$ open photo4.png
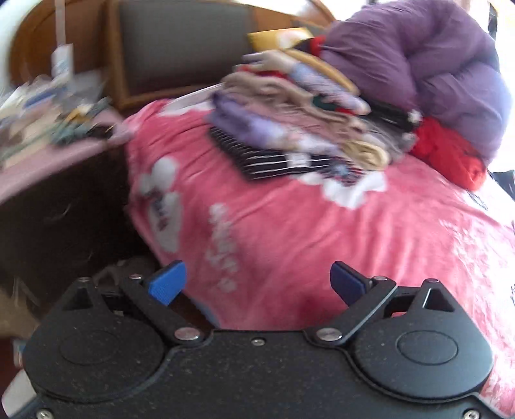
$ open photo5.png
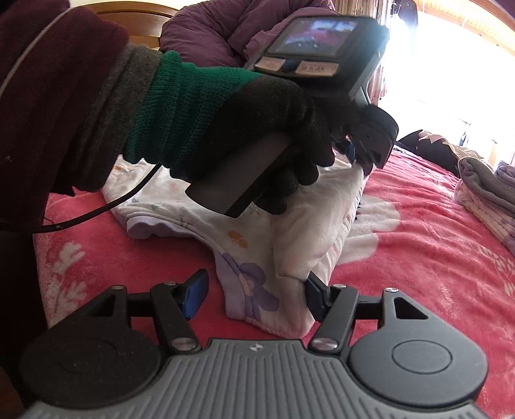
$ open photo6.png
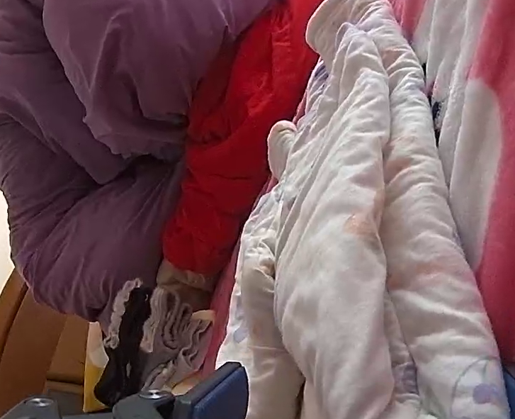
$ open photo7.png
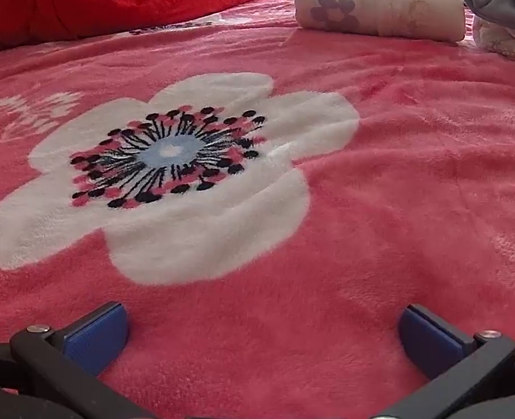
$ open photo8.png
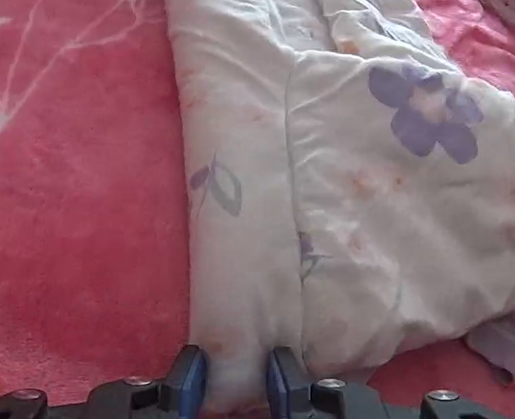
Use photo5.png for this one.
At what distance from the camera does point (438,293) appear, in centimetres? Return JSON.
{"value_cm": 17.2}
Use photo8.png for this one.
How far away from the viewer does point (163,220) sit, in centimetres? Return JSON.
{"value_cm": 17.9}
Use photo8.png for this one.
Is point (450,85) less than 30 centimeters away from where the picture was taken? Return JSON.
{"value": true}
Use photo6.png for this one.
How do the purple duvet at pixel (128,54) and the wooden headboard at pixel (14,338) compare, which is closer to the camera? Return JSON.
{"value": "purple duvet"}
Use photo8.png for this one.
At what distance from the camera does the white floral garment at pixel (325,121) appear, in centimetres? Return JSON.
{"value_cm": 18.4}
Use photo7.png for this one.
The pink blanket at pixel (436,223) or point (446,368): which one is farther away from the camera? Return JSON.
{"value": "pink blanket at pixel (436,223)"}
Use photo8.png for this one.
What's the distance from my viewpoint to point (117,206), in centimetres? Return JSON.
{"value_cm": 17.3}
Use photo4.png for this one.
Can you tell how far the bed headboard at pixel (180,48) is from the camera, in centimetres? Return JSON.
{"value_cm": 59.1}
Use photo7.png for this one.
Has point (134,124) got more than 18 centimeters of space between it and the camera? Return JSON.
{"value": true}
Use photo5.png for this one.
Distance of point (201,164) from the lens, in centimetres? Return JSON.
{"value_cm": 13.6}
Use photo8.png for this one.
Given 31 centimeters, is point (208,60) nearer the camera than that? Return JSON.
{"value": true}
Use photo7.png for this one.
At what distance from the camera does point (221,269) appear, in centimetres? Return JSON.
{"value_cm": 16.0}
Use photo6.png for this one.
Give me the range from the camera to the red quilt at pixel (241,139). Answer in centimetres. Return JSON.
{"value_cm": 69.7}
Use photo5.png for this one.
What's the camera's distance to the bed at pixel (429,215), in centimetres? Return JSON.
{"value_cm": 29.7}
